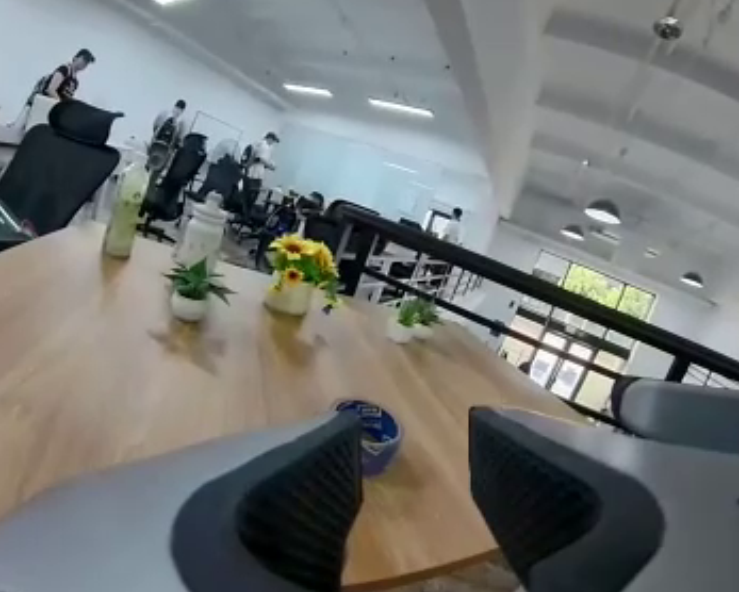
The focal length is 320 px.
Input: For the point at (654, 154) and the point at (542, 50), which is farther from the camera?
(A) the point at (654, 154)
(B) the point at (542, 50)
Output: A
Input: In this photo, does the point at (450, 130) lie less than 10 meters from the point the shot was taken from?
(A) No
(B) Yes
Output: B
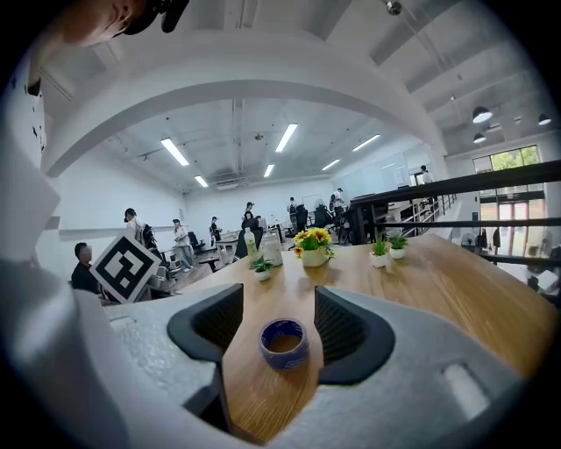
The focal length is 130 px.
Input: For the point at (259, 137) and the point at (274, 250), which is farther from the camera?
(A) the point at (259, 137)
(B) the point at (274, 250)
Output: A
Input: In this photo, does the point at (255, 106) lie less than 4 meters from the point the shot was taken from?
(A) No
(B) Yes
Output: B
